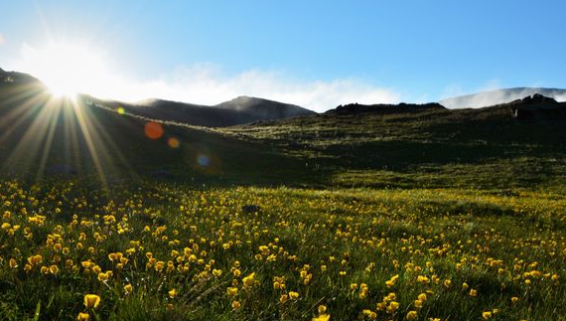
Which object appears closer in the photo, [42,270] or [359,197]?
[42,270]

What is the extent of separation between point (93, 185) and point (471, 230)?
1315cm

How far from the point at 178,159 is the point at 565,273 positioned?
31.8m

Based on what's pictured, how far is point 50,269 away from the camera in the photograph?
3.83 metres

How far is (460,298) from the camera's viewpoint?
4.56m

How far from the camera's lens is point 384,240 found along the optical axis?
8688 mm

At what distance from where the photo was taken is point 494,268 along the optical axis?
22.0ft

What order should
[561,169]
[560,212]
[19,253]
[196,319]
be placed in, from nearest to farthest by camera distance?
[196,319] < [19,253] < [560,212] < [561,169]

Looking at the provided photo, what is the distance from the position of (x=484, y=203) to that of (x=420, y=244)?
44.1ft

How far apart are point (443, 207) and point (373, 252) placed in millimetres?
13335

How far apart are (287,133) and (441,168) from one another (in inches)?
1237

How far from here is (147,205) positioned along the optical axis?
11.7 metres

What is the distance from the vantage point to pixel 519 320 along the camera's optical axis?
423 centimetres

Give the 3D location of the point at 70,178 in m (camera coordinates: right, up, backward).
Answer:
(-8.62, -0.73, -16.54)

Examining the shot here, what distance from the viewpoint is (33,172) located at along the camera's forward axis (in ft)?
56.7

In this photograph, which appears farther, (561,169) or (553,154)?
(553,154)

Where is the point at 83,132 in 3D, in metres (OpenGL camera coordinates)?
(-17.66, 2.45, -36.16)

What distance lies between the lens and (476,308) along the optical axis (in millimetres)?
4524

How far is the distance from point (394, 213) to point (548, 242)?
210 inches

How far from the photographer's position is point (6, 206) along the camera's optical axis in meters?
8.23

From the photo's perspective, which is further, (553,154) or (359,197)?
(553,154)

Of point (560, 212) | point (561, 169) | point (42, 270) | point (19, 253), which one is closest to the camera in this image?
point (42, 270)

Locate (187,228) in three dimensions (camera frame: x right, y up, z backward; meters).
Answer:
(-1.85, -1.31, -7.86)
